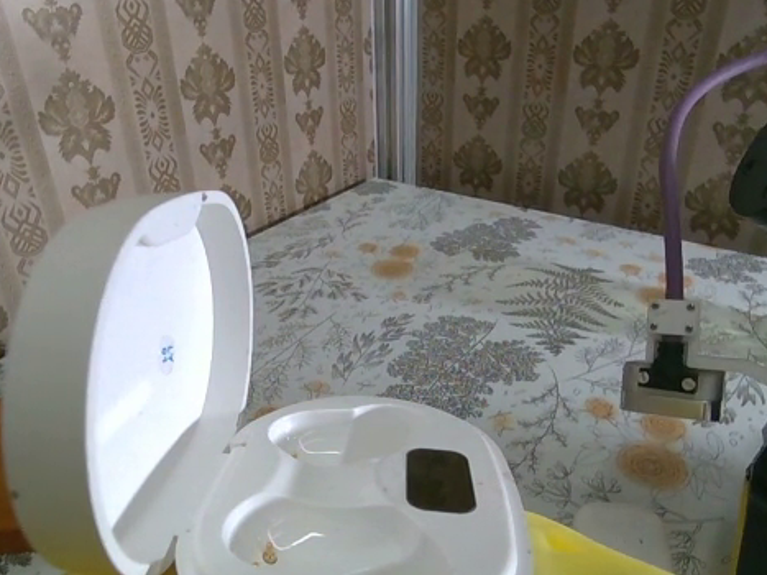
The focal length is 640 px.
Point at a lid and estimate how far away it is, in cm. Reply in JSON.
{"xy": [130, 354], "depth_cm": 8.1}
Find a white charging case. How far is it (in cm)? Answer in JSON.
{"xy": [345, 539], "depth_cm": 7.1}
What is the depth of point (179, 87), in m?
0.591
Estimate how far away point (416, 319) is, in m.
0.531
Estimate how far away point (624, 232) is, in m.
0.663
